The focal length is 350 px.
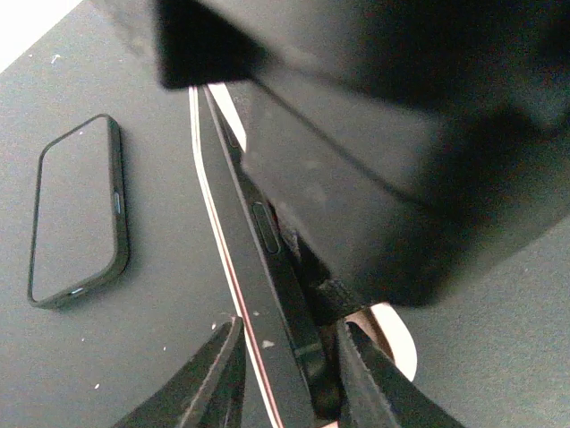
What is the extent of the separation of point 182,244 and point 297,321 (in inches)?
5.72

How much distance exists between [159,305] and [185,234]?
0.04m

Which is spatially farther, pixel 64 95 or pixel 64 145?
pixel 64 95

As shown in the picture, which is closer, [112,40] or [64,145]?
[64,145]

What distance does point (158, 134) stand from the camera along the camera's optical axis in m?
0.27

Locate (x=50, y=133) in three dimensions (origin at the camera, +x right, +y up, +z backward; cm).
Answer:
(-22.2, 7.6, -33.0)

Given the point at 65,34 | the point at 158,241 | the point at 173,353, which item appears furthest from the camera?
the point at 65,34

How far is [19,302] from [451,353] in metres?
0.28

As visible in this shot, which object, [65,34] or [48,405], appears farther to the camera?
[65,34]

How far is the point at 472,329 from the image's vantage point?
14.6 centimetres

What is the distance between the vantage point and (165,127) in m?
0.27

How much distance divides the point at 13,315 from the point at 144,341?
0.396ft

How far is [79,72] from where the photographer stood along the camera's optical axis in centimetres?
36.1

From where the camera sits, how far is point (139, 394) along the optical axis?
187mm

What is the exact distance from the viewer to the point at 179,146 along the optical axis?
25.8cm

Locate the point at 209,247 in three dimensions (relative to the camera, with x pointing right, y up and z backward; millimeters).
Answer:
(-45, -20, -210)

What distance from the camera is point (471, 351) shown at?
14.2 centimetres

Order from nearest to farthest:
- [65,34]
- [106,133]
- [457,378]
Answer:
[457,378], [106,133], [65,34]

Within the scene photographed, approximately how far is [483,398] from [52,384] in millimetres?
233

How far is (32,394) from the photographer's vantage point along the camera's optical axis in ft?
0.69

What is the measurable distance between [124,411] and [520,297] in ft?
0.66

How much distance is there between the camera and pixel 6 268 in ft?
0.89

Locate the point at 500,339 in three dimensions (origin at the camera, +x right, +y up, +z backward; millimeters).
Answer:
(88, -51, -141)
